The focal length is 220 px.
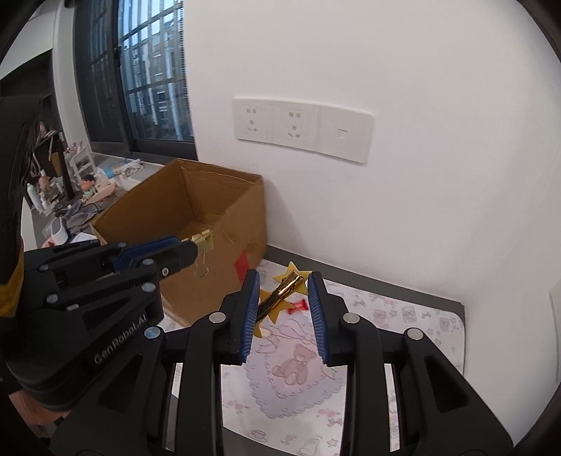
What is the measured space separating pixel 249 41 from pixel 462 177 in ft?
1.420

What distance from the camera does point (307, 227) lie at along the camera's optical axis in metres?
0.491

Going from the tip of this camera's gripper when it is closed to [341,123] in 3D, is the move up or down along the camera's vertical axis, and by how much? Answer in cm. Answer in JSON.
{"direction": "up", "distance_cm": 19.3}

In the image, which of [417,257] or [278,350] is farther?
[417,257]

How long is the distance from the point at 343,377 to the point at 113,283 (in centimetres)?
41.6

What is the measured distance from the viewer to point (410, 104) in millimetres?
246

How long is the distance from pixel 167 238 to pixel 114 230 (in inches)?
14.80

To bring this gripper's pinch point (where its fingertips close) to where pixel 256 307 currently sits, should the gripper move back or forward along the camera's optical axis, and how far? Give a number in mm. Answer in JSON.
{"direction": "back", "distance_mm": 22}

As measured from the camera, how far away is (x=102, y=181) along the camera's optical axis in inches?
32.93

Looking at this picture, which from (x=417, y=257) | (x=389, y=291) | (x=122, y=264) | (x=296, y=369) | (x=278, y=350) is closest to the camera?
(x=122, y=264)

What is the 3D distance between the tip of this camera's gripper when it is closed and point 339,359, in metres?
0.068

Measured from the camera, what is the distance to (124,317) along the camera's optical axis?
0.060m

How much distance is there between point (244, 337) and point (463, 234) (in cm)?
45.4

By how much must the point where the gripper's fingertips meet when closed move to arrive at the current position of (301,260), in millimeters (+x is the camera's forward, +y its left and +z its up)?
(421, -49, -63)

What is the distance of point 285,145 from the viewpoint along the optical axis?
0.381 m

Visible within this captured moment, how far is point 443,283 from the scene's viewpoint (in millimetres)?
413

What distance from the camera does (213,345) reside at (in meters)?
0.066

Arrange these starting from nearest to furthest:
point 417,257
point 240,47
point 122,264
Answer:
point 122,264 → point 240,47 → point 417,257

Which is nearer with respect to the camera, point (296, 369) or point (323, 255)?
point (296, 369)

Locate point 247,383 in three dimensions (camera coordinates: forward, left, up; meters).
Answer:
(0.318, 0.064, -0.304)

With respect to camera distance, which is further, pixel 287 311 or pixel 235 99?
pixel 287 311

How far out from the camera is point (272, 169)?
1.418ft

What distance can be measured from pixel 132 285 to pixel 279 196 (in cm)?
40.1

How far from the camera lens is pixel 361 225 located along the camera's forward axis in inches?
16.74

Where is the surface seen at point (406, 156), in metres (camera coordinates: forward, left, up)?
(0.301, -0.203, 0.106)

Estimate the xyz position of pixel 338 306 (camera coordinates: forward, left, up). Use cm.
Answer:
(9.2, -2.6, -3.9)

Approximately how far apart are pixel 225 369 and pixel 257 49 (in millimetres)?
587
